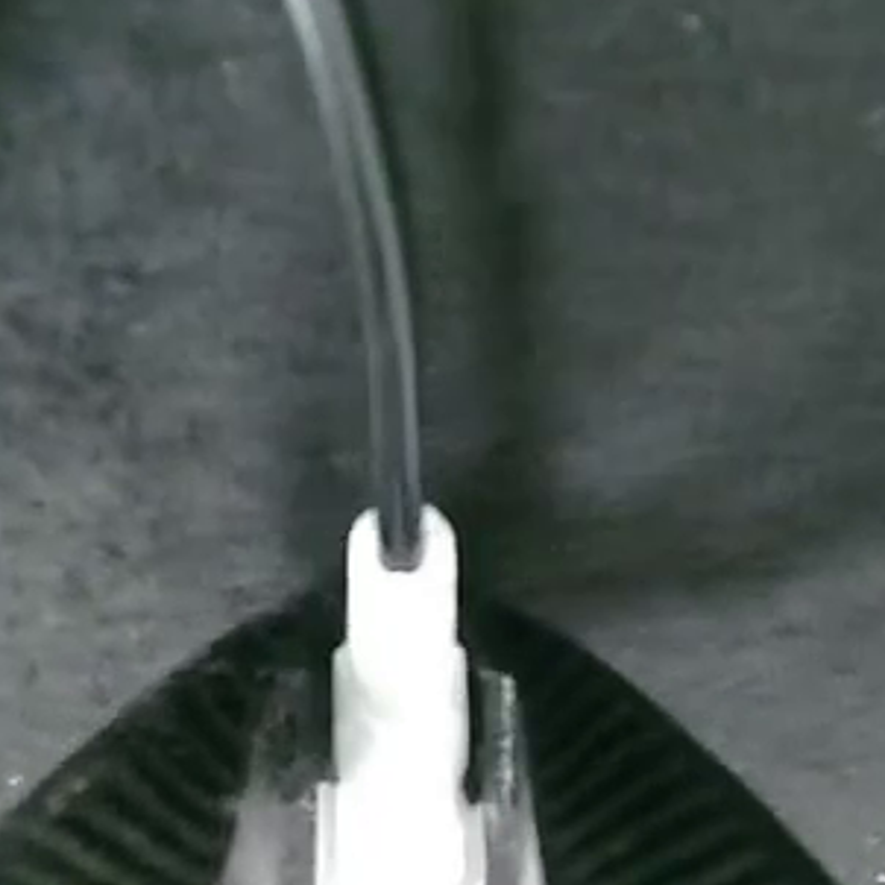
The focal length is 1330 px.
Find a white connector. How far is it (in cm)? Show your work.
Position in the image: (397, 821)
Edges: (335, 723), (467, 723)
Apparent size = 467 - 335 = 132 px
Physical size ~ 1.2 cm
Distance from the camera = focal length * physical size / apparent size = 1330 * 1.2 / 132 = 12.1 cm
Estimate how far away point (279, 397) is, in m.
0.100
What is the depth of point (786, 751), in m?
0.140
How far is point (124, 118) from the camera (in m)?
0.081
